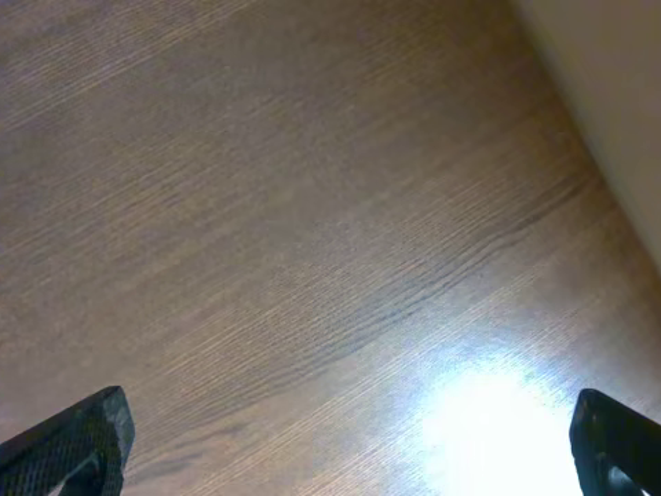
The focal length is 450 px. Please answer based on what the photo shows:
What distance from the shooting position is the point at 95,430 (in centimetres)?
8.4

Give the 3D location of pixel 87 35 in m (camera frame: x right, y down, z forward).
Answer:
(-0.180, -0.158, 0.337)

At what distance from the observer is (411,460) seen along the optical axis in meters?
0.358

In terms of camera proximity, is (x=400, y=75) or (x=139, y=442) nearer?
(x=139, y=442)

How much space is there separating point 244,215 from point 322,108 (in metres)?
0.105

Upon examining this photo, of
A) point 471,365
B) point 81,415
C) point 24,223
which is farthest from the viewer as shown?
point 471,365

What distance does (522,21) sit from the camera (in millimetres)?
376

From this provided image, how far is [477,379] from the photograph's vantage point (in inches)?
14.42

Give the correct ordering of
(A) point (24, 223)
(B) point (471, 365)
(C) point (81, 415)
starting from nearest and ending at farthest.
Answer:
(C) point (81, 415) → (A) point (24, 223) → (B) point (471, 365)

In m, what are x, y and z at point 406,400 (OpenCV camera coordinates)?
(0.062, 0.123, 0.359)

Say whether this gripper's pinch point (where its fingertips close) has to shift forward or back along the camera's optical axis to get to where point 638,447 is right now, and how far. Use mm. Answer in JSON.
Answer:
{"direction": "back", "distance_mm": 23}

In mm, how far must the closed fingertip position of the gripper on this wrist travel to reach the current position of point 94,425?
49

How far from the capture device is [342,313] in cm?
35.4

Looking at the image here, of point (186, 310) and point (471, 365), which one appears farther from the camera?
point (471, 365)

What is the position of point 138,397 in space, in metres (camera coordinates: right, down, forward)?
(-0.141, 0.110, 0.336)

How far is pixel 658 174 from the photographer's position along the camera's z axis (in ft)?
1.081

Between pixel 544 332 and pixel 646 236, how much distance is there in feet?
0.412

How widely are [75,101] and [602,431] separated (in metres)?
0.376

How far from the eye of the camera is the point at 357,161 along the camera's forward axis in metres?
0.358

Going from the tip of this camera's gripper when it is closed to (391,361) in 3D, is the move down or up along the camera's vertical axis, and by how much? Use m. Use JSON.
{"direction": "down", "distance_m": 0.057}

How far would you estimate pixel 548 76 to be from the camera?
37.8cm

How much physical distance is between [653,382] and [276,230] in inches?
14.20

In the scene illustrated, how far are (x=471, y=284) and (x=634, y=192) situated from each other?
0.522 ft

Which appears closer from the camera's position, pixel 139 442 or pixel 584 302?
pixel 139 442

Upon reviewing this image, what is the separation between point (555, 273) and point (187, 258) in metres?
0.304

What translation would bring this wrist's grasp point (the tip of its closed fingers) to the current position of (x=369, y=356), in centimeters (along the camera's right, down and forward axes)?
(2.7, 5.2, 26.1)

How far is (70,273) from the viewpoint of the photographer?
1.089 ft
